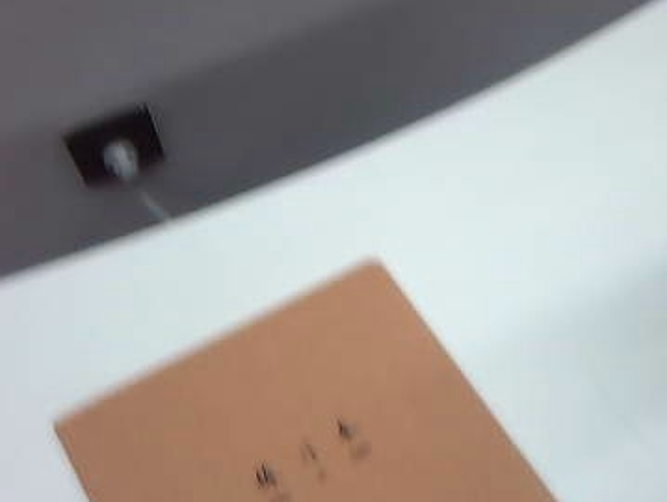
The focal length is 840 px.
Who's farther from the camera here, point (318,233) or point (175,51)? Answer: Point (175,51), by depth.
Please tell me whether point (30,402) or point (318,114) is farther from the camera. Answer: It's point (318,114).
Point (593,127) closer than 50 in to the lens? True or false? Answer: True
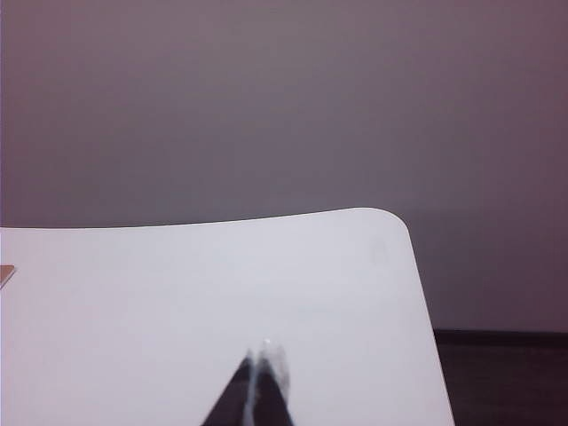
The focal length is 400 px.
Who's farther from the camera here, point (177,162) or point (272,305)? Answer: Point (177,162), by depth.
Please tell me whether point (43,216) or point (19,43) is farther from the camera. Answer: It's point (43,216).
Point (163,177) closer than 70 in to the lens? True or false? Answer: True
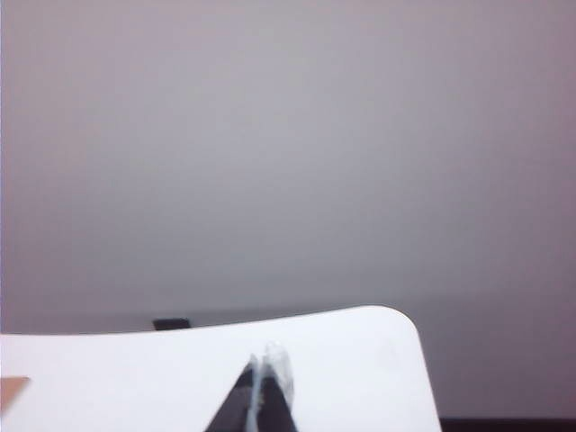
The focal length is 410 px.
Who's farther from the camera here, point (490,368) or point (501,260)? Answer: Point (490,368), by depth.
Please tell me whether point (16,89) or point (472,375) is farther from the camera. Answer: It's point (472,375).
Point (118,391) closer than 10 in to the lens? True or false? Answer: False
